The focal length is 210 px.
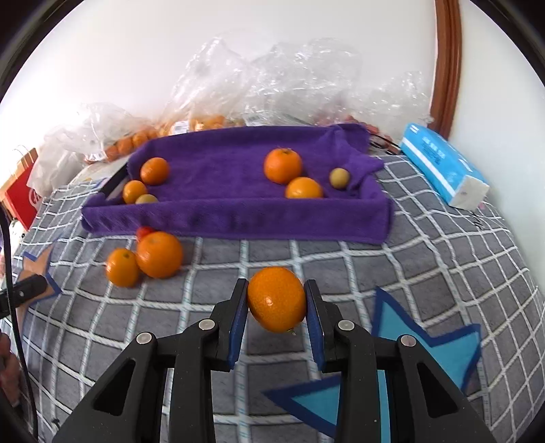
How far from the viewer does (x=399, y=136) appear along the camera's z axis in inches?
14.52

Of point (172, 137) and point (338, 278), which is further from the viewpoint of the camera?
point (172, 137)

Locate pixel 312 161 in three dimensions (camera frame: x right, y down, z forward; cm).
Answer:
(4.9, -9.7, 27.5)

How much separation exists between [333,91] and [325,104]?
3.3 centimetres

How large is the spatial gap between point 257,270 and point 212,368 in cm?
9.7

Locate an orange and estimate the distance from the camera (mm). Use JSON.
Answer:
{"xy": [277, 299], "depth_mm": 98}

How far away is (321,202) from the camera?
161mm

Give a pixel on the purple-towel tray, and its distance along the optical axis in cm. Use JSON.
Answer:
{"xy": [239, 222], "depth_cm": 16.9}

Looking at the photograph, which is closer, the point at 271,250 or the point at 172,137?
the point at 271,250

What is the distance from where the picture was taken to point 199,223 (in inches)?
6.73

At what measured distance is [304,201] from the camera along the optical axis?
162 millimetres

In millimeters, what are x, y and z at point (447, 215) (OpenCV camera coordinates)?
(206, -20, 191)

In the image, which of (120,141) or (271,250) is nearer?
(271,250)

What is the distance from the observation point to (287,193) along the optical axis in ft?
0.636

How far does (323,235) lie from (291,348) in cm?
9.6

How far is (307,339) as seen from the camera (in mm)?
118

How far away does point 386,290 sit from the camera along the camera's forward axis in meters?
0.140

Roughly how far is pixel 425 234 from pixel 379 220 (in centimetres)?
5.6

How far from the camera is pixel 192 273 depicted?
15.6 cm
